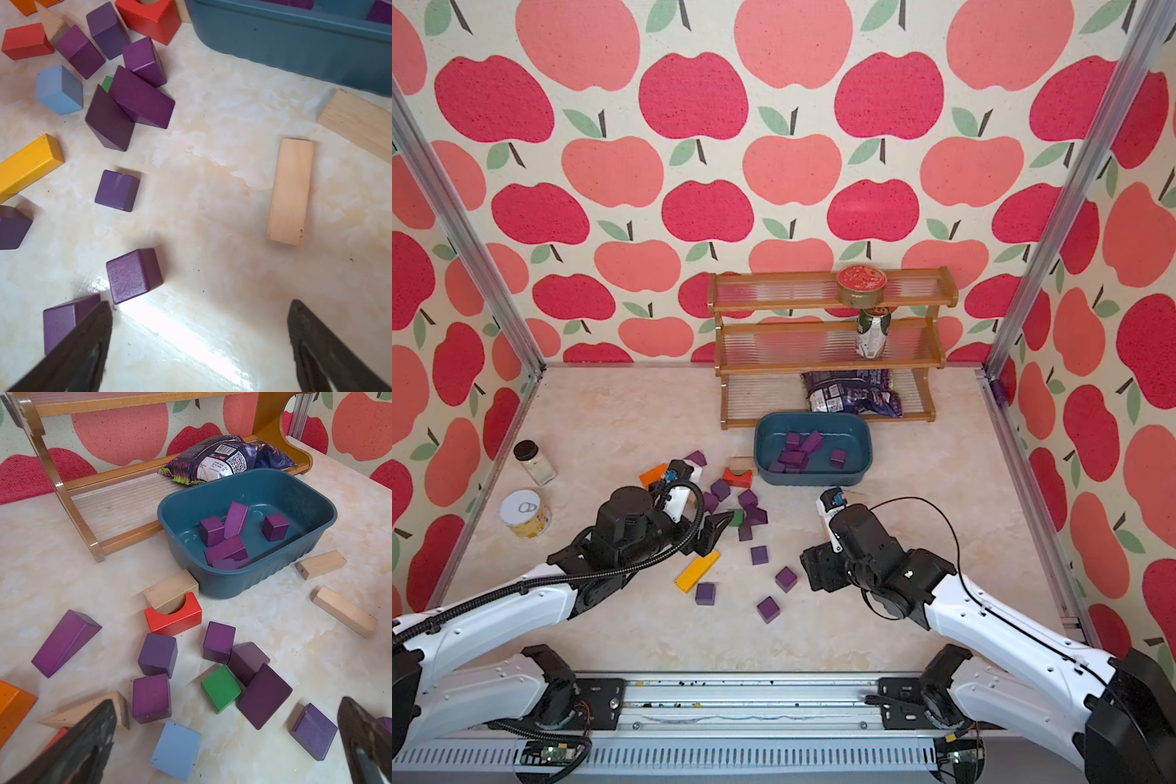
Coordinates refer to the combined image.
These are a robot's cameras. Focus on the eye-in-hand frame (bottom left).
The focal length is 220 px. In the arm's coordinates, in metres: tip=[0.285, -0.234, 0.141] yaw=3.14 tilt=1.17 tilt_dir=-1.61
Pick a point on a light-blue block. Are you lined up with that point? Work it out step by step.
Light-blue block: at (174, 749)
Spot straight below the gripper: (210, 746)
Error right in the image: about -0.028 m
Error up in the image: about -0.005 m
Image right, in the arm's axes = (cos(yaw), sin(yaw)) = (cos(3.14), sin(3.14)) = (-1.000, 0.002)
Image up, in the arm's axes = (-sin(yaw), cos(yaw)) = (-0.002, -1.000)
Move = error right * image right + error up * image up = -0.028 * (-1.000, 0.002) + (-0.005) * (-0.002, -1.000) = (0.028, 0.005) m
Goal = tip + move = (0.285, -0.234) + (0.028, 0.005) = (0.313, -0.229) m
Length of the move = sqrt(0.028^2 + 0.005^2) = 0.028 m
Lined up (within 0.02 m)? 0.028 >= 0.02, so no
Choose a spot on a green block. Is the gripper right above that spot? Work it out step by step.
Green block: at (221, 692)
Spot straight below the gripper: (210, 746)
Error right in the image: about 0.009 m
Error up in the image: about 0.039 m
Image right, in the arm's axes = (cos(yaw), sin(yaw)) = (cos(3.14), sin(3.14)) = (-1.000, 0.002)
Image up, in the arm's axes = (-sin(yaw), cos(yaw)) = (-0.002, -1.000)
Move = error right * image right + error up * image up = 0.009 * (-1.000, 0.002) + 0.039 * (-0.002, -1.000) = (-0.009, -0.039) m
Goal = tip + move = (0.285, -0.234) + (-0.009, -0.039) = (0.276, -0.273) m
Length of the move = sqrt((-0.009)^2 + (-0.039)^2) = 0.040 m
Lined up (within 0.02 m)? 0.040 >= 0.02, so no
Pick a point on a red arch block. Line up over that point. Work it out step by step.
Red arch block: at (174, 617)
Spot straight below the gripper: (210, 746)
Error right in the image: about -0.044 m
Error up in the image: about 0.105 m
Image right, in the arm's axes = (cos(yaw), sin(yaw)) = (cos(3.14), sin(3.14)) = (-1.000, 0.002)
Image up, in the arm's axes = (-sin(yaw), cos(yaw)) = (-0.002, -1.000)
Move = error right * image right + error up * image up = -0.044 * (-1.000, 0.002) + 0.105 * (-0.002, -1.000) = (0.044, -0.105) m
Goal = tip + move = (0.285, -0.234) + (0.044, -0.105) = (0.329, -0.339) m
Length of the move = sqrt(0.044^2 + (-0.105)^2) = 0.114 m
Lined up already (within 0.02 m)? 0.114 >= 0.02, so no
